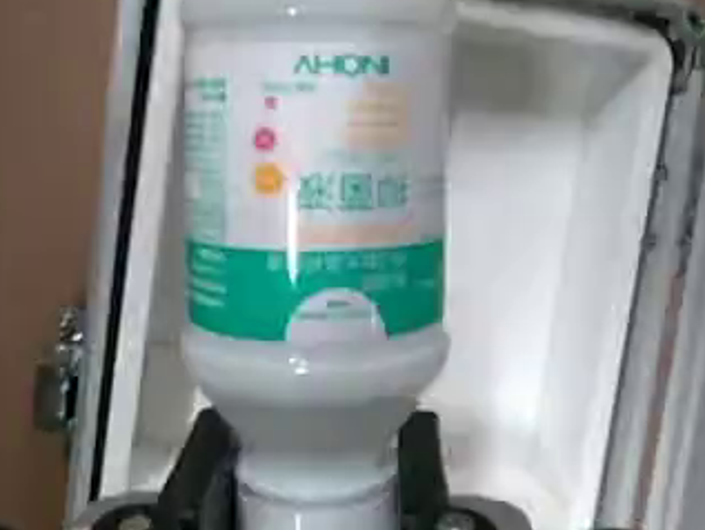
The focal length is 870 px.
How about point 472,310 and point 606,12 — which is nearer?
point 606,12

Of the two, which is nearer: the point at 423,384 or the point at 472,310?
the point at 423,384

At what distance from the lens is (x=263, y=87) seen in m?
0.125

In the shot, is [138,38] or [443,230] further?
[138,38]

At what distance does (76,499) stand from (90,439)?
0.056 feet

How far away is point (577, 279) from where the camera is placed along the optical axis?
0.275m

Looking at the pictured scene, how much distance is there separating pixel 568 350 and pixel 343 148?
0.172 metres

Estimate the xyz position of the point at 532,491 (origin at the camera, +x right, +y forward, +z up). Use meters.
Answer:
(0.059, 0.289, -0.073)

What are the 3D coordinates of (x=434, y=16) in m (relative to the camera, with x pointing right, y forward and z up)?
(0.013, 0.131, 0.039)

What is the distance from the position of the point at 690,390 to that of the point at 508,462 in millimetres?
70

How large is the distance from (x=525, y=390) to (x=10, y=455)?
0.655 ft

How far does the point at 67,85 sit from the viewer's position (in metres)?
0.318

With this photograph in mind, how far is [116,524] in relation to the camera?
4.44 inches

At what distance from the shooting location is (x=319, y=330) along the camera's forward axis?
130mm

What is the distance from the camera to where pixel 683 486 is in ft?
0.848

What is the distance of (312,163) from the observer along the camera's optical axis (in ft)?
0.414

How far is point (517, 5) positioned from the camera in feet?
0.757
